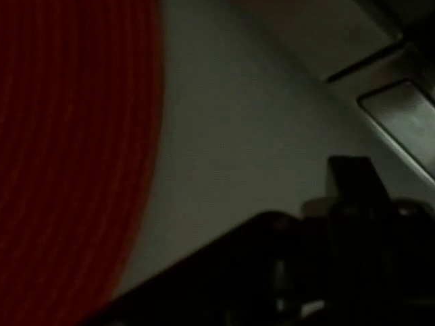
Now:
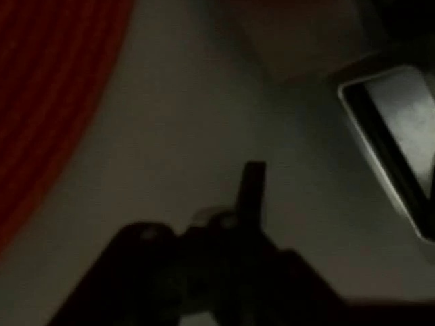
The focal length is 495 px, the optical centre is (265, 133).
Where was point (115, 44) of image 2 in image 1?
[157, 107]
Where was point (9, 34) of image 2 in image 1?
[76, 126]
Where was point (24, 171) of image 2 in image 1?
[112, 229]
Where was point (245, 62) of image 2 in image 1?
[270, 85]
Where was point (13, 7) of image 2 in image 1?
[73, 104]
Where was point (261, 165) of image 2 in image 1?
moved
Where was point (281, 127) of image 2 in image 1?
[313, 133]
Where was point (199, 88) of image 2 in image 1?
[234, 121]
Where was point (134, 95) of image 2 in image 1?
[181, 143]
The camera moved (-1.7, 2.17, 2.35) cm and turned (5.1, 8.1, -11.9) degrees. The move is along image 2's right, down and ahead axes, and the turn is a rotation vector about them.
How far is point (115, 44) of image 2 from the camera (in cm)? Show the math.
Match in image 1: (157, 107)
Lens distortion: small
Without the rotation = (157, 107) rotated by (-5.1, -8.1, 11.9) degrees = (85, 121)
Parallax in y = 121 - 44 = 77 px
Pixels from centre = 121 - 133 = -12 px
Depth = (focal length × move down - pixels from centre × move ahead) / parallax = (495 × 2.17 - (-12) × 2.35) / 77 = (1074.15 - (-28.2)) / 77 = 1102.35 / 77 = 14.3 cm
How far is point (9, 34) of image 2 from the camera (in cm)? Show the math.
Match in image 1: (76, 126)
Lens distortion: small
Without the rotation = (76, 126) rotated by (-5.1, -8.1, 11.9) degrees = (-7, 122)
Parallax in y = 122 - 34 = 88 px
Pixels from centre = 122 - 133 = -11 px
Depth = (focal length × move down - pixels from centre × move ahead) / parallax = (495 × 2.17 - (-11) × 2.35) / 88 = (1074.15 - (-25.85)) / 88 = 1100 / 88 = 12.5 cm
